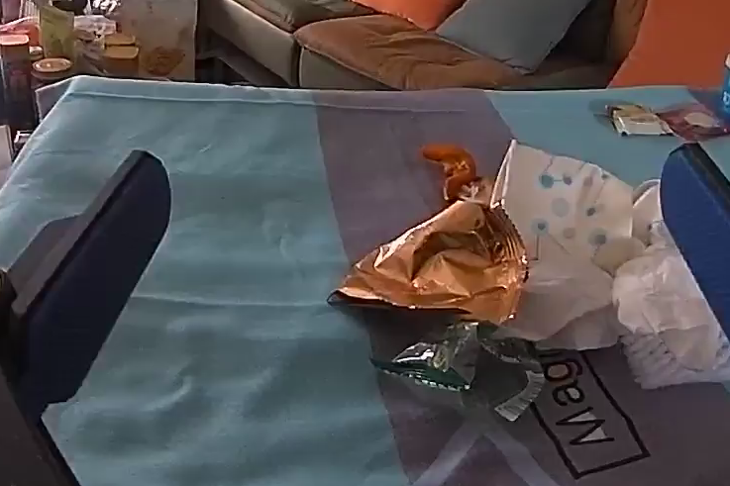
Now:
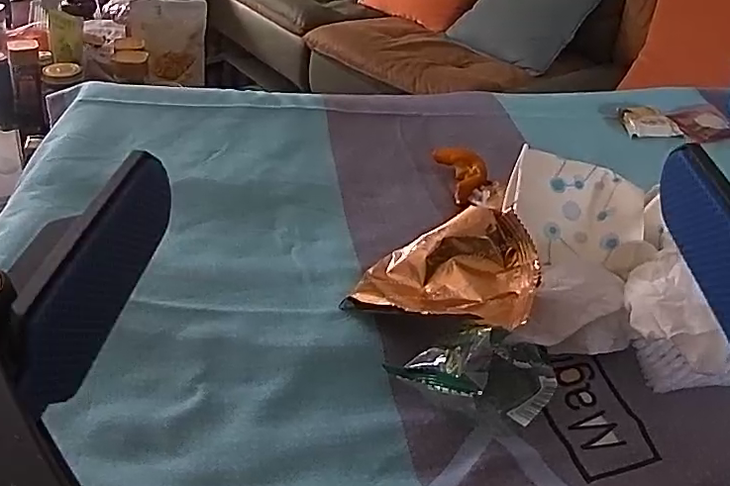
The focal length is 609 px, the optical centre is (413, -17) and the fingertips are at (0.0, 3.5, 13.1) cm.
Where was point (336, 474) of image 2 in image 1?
[324, 469]
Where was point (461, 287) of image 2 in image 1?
[448, 282]
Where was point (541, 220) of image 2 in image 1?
[529, 216]
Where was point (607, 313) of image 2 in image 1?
[595, 308]
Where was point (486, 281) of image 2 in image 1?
[474, 276]
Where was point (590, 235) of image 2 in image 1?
[579, 230]
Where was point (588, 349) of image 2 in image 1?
[576, 345]
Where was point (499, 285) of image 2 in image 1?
[486, 280]
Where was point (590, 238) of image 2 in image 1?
[579, 234]
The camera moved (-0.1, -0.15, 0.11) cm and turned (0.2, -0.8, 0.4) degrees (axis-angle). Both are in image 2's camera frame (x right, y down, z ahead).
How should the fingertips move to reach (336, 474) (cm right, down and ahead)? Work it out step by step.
Match in image 1: (324, 469)
Lens distortion: too large to triangulate
Depth ≈ 17.4 cm
Right of the camera ≈ -2.9 cm
Down from the camera ≈ 18.7 cm
Offset = (right, down, depth) − fingertips = (-2.9, 18.7, 17.4) − (0.0, 3.5, 13.1) = (-2.9, 15.2, 4.3) cm
Would closing now pinch that exact spot? no
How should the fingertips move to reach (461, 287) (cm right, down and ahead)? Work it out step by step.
Match in image 1: (448, 282)
Lens distortion: too large to triangulate
Depth ≈ 26.3 cm
Right of the camera ≈ 2.3 cm
Down from the camera ≈ 14.5 cm
Offset = (right, down, depth) − fingertips = (2.3, 14.5, 26.3) − (0.0, 3.5, 13.1) = (2.3, 11.0, 13.2) cm
Would closing now pinch that exact spot? no
